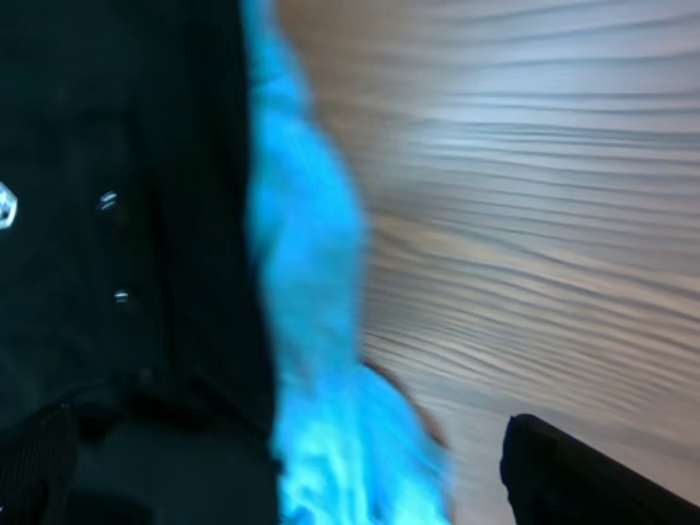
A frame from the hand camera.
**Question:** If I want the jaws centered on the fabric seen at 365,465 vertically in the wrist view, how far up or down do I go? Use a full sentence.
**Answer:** In the wrist view, the vertical jog that puts the tool tip in line with the fabric seen at 365,465 is 11.5 centimeters down.

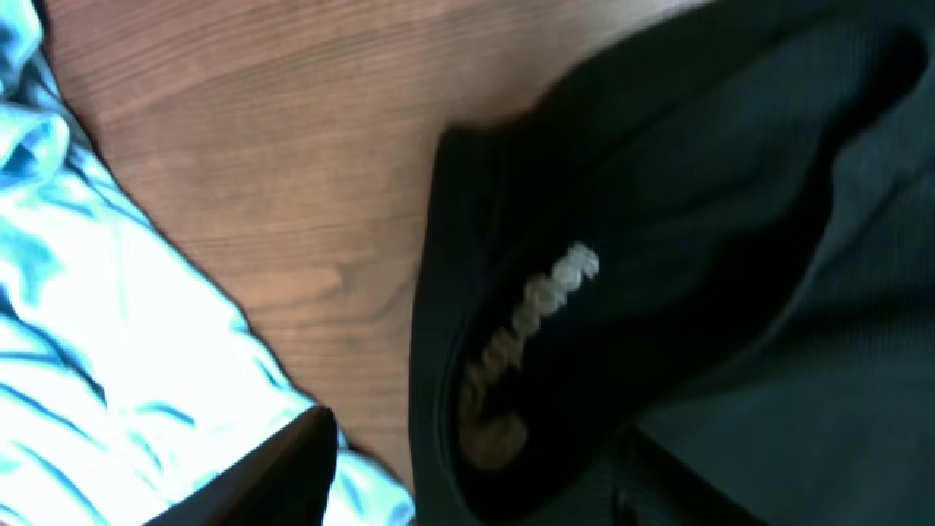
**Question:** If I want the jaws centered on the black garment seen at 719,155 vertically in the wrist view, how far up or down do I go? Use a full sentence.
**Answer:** In the wrist view, the vertical jog that puts the tool tip in line with the black garment seen at 719,155 is 3.6 centimeters up.

